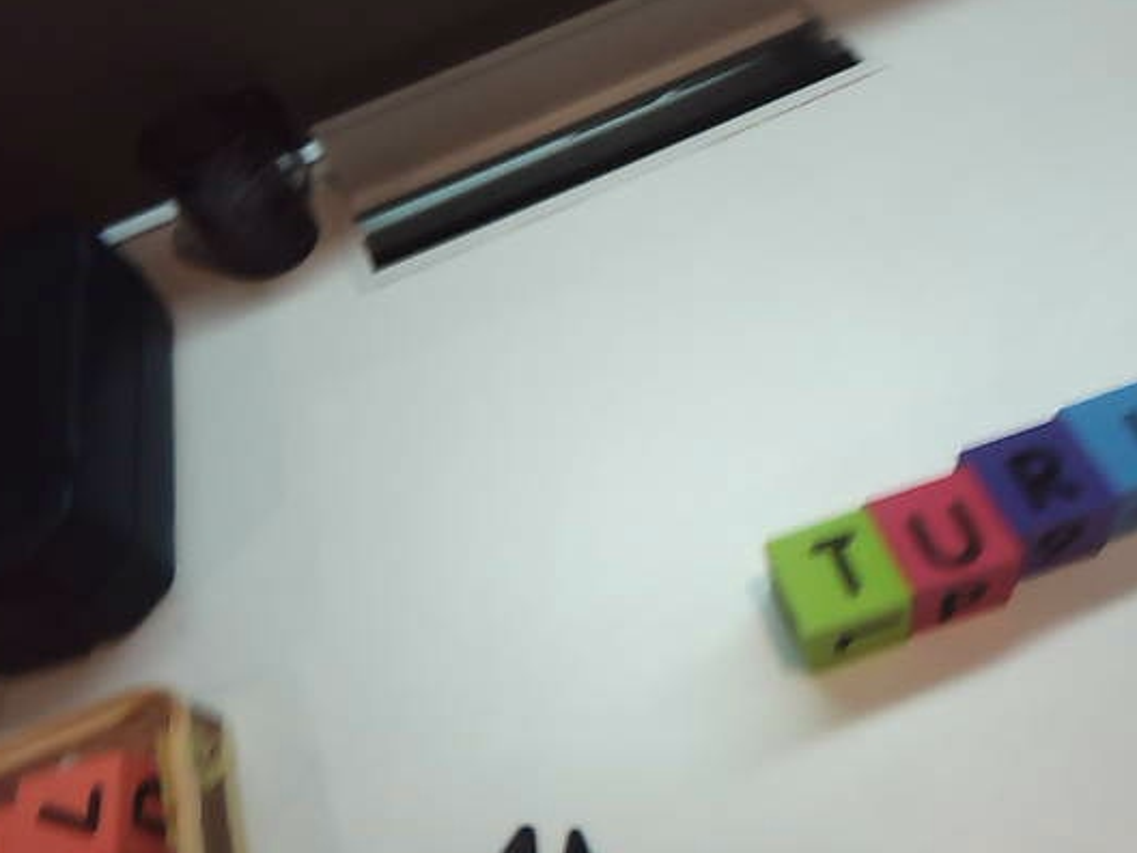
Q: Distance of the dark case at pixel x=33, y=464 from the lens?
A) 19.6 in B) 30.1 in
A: A
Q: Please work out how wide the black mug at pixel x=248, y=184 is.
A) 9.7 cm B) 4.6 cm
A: A
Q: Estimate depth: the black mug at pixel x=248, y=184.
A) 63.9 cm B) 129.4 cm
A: A
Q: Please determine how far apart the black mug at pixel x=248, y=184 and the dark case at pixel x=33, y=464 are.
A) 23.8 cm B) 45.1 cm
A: A
